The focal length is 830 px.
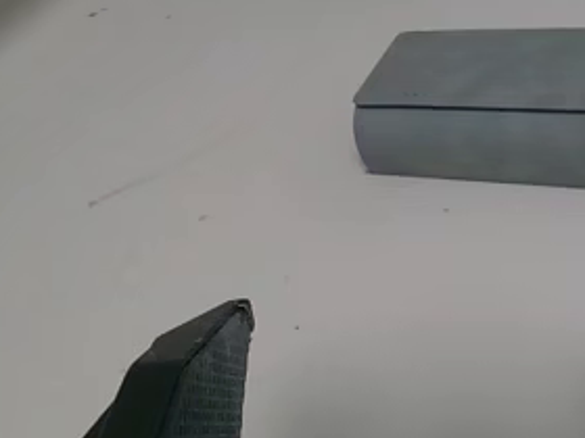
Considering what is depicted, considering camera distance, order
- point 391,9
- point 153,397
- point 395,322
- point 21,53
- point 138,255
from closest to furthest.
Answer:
point 153,397
point 395,322
point 138,255
point 391,9
point 21,53

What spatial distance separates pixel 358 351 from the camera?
23.0 centimetres

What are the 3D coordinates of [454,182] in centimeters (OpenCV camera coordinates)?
(5.4, -1.2, 27.2)

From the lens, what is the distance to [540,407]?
0.195 meters

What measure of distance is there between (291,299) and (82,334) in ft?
0.234

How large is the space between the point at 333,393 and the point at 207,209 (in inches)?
4.24

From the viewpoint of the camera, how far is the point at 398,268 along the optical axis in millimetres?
250

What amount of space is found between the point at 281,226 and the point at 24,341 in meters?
0.092

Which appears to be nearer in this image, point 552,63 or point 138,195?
point 552,63

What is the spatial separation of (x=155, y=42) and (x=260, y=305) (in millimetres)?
216

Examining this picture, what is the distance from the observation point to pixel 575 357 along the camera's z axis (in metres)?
0.202

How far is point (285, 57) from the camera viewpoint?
0.377 m

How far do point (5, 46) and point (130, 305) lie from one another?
0.266 m

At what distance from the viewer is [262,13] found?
1.374 ft

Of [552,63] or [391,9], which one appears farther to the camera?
[391,9]

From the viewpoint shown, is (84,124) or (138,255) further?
(84,124)

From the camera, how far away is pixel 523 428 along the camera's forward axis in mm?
192

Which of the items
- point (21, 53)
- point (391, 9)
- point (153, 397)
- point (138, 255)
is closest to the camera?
point (153, 397)

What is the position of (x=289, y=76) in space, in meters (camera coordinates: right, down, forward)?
(0.000, -0.061, 0.363)

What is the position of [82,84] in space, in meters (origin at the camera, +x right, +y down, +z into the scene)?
(-0.099, -0.064, 0.422)

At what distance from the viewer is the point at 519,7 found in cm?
34.4

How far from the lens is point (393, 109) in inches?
10.56

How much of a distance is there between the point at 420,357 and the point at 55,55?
12.26 inches
